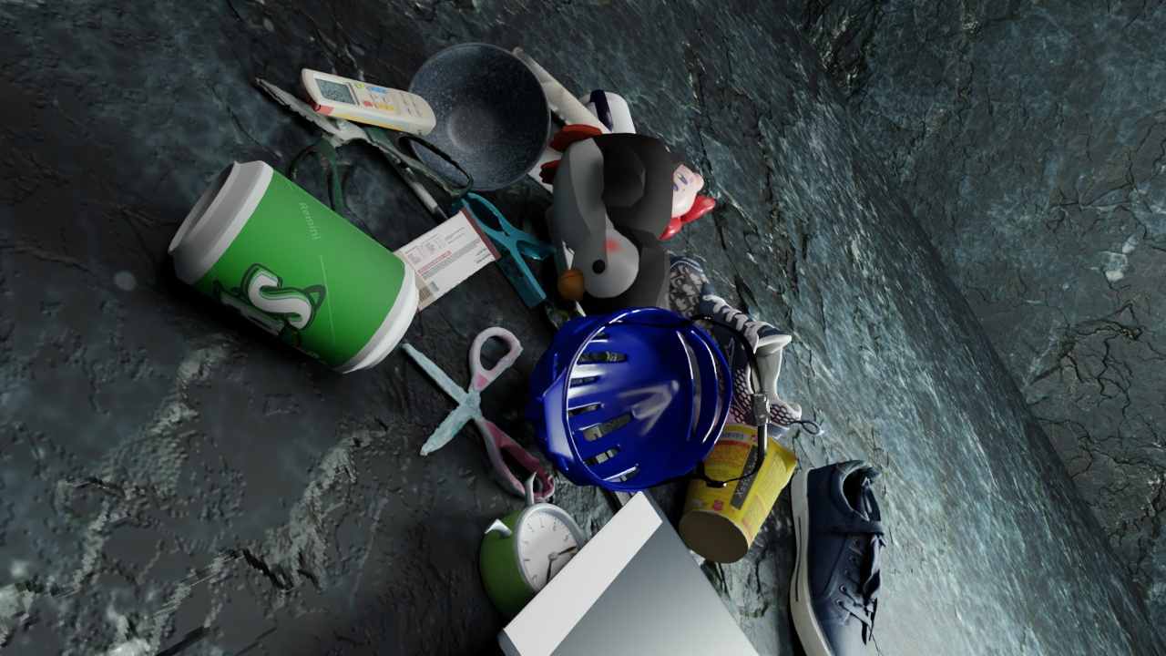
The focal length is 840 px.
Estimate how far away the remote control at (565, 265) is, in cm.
88.4
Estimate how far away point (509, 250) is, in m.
0.77
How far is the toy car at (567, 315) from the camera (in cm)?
80.5
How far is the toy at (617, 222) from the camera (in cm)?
80.4
